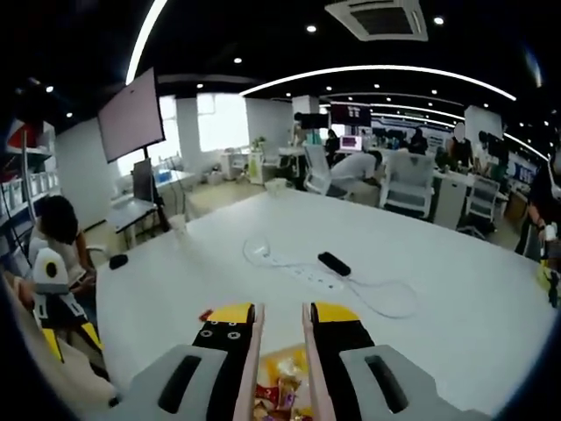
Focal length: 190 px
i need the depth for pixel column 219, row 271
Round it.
52 cm
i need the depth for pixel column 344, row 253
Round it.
57 cm
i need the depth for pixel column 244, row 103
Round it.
495 cm
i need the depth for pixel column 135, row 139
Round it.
61 cm
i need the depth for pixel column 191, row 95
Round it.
375 cm
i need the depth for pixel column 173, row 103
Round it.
350 cm
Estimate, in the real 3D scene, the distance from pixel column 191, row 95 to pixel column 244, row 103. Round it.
176 cm
